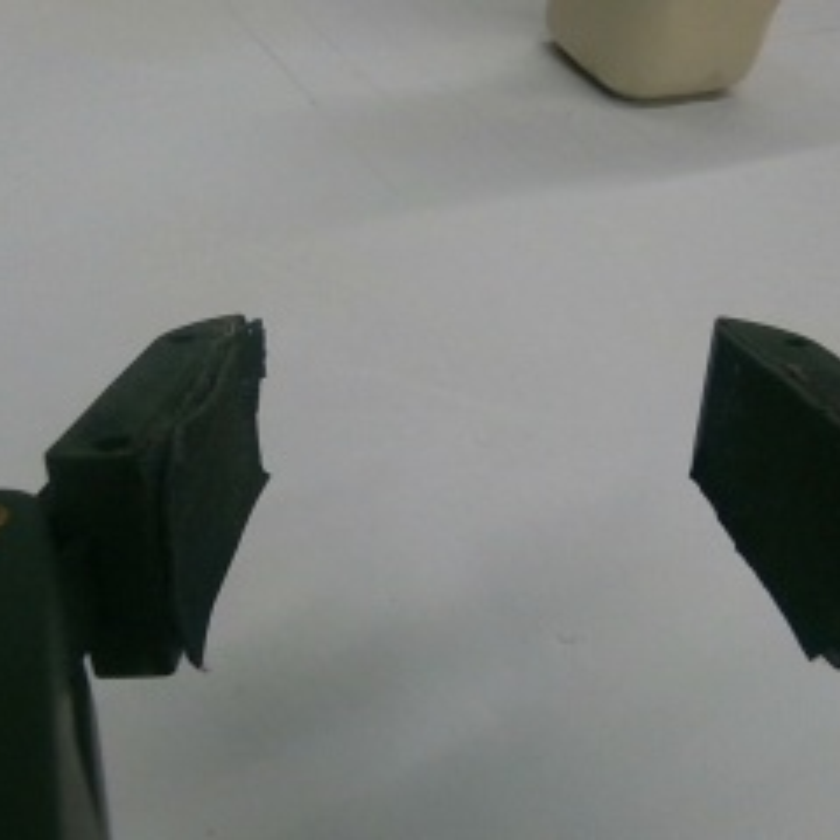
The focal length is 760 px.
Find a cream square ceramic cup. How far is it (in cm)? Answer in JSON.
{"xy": [659, 47], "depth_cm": 31.2}
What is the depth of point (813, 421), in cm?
8.5
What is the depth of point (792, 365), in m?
0.093
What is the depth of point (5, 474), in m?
0.170
